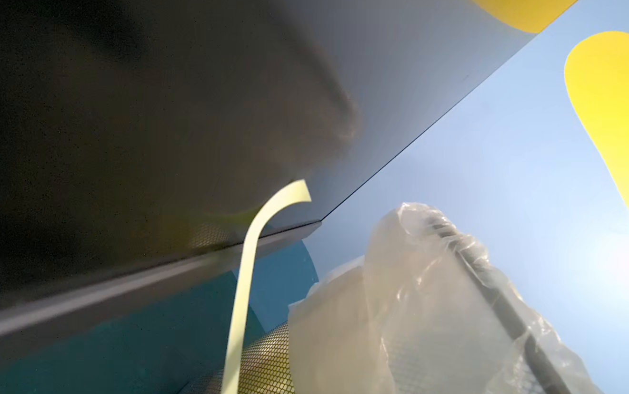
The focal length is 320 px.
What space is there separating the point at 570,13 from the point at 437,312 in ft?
1.510

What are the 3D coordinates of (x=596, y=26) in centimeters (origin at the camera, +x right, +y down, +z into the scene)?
(34.2, -19.2, 43.3)

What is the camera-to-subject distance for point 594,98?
17.25 inches

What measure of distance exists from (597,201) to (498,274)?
0.391 m

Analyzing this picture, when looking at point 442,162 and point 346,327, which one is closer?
point 346,327

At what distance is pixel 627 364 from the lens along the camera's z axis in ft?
1.452

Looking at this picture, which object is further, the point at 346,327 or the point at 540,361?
the point at 346,327

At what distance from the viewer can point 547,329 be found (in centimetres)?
14.7

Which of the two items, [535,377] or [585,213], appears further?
[585,213]

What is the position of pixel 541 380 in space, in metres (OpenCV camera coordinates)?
(0.093, 0.071, 0.134)

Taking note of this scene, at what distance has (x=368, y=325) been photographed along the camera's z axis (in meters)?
0.171

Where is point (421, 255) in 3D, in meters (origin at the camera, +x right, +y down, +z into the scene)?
(0.057, 0.031, 0.176)

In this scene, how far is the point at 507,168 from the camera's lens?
1.522 ft

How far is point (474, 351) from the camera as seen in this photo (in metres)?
0.146

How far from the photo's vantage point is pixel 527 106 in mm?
454

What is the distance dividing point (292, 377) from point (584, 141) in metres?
0.469

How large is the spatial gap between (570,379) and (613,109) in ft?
1.427

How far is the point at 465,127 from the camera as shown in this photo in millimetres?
472

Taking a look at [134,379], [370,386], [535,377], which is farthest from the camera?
[134,379]

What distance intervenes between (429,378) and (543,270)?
0.408m

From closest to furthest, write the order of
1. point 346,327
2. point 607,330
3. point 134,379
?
point 346,327
point 134,379
point 607,330

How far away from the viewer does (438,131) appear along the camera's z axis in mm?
480

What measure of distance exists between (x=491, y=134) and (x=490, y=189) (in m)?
0.070
